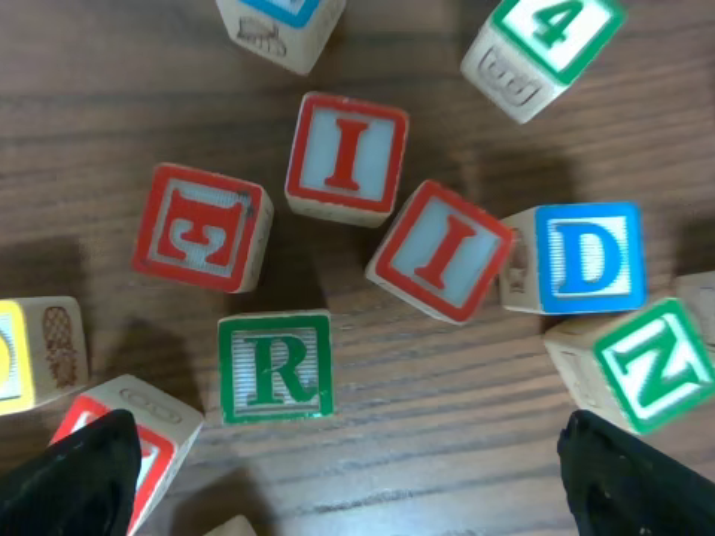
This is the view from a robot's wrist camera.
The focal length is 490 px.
The estimated distance from the surface at x=352, y=310 to the surface at x=429, y=380 is 0.034m.
The z-distance from the camera to the surface at x=352, y=310 is 0.160m.
The surface at x=32, y=238 appears at a camera distance of 0.153m.
